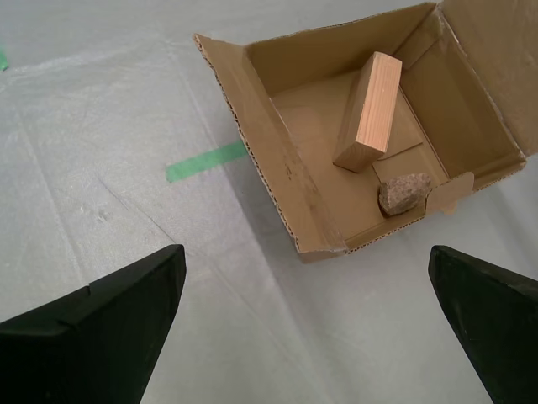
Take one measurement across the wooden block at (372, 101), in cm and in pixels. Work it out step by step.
Physical size: about 13.9 cm
Edges: (355, 172), (385, 54)
Apparent size = sqrt((385 - 355)^2 + (172 - 54)^2) = 122 px
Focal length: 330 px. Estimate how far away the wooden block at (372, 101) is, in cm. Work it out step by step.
Depth = focal length * physical size / apparent size = 330 * 13.9 / 122 = 37.6 cm
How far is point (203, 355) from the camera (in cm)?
31.8
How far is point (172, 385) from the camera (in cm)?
30.5
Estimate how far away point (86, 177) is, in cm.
33.4
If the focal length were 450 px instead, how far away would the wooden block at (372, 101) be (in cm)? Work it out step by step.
Depth = focal length * physical size / apparent size = 450 * 13.9 / 122 = 51.3 cm
